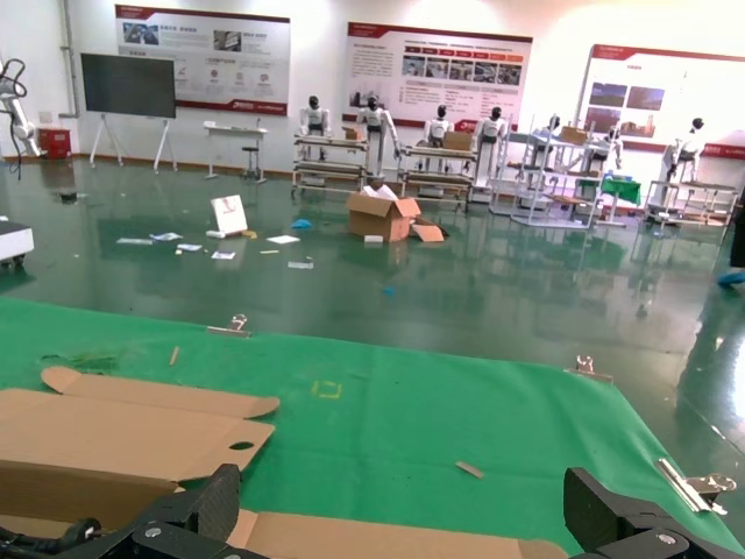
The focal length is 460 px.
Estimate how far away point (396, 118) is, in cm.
572.7
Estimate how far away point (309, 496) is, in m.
0.449
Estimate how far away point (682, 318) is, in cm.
293.7
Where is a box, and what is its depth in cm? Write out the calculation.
Location: (374, 216)
Opposite edges: (349, 215), (410, 221)
Size in pixels = √((410 − 349)² + (221 − 215)²) = 61 px
True size ≈ 58.4 cm
Distance = focal length × true size ÷ size in pixels = 460 × 58.4 ÷ 61 = 440.4 cm
